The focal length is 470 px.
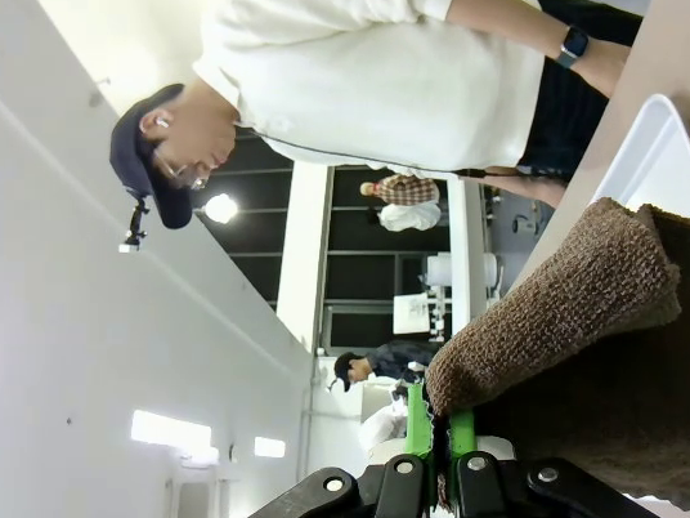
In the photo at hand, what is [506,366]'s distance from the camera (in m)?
0.12

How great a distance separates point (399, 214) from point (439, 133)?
4458 mm

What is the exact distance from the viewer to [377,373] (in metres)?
2.77

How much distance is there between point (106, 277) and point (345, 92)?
2071 millimetres

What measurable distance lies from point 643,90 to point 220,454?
365.6 cm

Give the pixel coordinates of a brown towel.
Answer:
[612, 352]

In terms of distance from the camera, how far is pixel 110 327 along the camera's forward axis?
7.551 feet

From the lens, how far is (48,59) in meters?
1.84

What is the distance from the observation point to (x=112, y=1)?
3.37m

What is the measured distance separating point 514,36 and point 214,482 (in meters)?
3.50

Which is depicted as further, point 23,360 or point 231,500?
point 231,500

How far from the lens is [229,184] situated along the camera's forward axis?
6.88 metres

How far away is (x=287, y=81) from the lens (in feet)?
2.33

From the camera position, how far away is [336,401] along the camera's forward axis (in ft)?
19.87

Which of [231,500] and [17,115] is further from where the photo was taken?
[231,500]

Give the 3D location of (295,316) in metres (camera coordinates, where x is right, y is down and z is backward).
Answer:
(-0.674, 0.776, -6.335)

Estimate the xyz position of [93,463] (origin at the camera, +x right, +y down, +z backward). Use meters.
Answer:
(-1.275, 1.019, -1.987)

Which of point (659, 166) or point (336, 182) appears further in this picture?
point (336, 182)
